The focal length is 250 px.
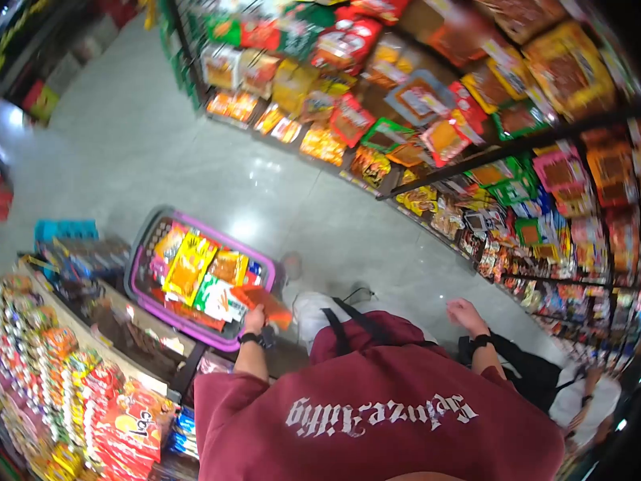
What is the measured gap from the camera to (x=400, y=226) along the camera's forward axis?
1489 millimetres

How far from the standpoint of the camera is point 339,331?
53.9 cm

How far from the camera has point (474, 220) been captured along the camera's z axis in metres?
1.23

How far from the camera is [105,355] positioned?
1.364 feet

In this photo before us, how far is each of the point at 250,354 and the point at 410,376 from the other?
35.6cm

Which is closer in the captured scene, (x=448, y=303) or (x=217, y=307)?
(x=448, y=303)

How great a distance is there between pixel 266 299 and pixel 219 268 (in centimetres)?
31.7

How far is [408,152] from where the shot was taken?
1.14m

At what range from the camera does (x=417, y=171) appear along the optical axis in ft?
4.21

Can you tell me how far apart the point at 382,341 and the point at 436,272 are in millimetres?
1193

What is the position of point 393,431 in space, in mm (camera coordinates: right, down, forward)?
(87, 210, 204)

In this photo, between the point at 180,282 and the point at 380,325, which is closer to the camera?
the point at 380,325

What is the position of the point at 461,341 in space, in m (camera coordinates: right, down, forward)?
(0.370, 0.257, 0.521)

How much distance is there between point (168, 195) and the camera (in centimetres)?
119.2

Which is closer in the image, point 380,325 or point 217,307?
point 380,325

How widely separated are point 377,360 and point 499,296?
1.85 metres

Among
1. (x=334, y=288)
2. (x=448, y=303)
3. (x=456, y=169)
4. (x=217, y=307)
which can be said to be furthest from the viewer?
(x=334, y=288)

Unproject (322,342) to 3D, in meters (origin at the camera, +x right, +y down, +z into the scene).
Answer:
(0.008, 0.246, 0.558)

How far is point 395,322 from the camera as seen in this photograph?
56.8 cm

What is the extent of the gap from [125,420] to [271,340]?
1.478 feet

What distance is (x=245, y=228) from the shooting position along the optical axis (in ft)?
4.33

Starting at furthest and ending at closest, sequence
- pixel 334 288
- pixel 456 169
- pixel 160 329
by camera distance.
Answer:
pixel 334 288 > pixel 456 169 > pixel 160 329

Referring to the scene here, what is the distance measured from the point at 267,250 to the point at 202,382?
0.99m
